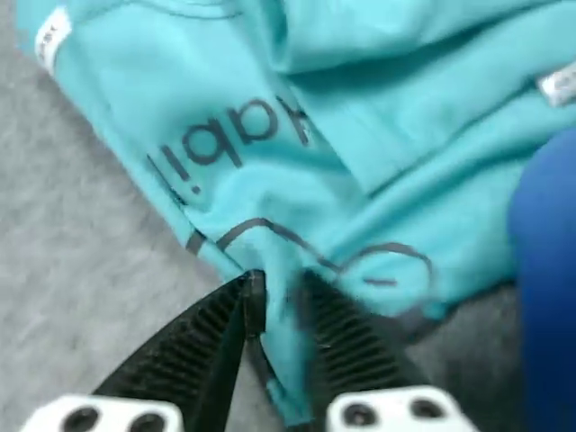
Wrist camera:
The spot at pixel x=134, y=134 lies at roughly 136 mm from the camera.
The spot at pixel x=428, y=49 lies at roughly 133 mm from the camera.
The spot at pixel x=166, y=103 lies at roughly 133 mm from the camera.
The spot at pixel x=262, y=55 lies at roughly 134 mm from the camera.
The spot at pixel x=339, y=88 lies at roughly 136 mm from the camera.
The spot at pixel x=438, y=121 lies at roughly 129 mm from the camera.
The spot at pixel x=438, y=121 and the spot at pixel x=339, y=88 are 33 mm apart.
The straight-line distance between the spot at pixel x=372, y=121 and the spot at pixel x=262, y=55 is 42 mm.
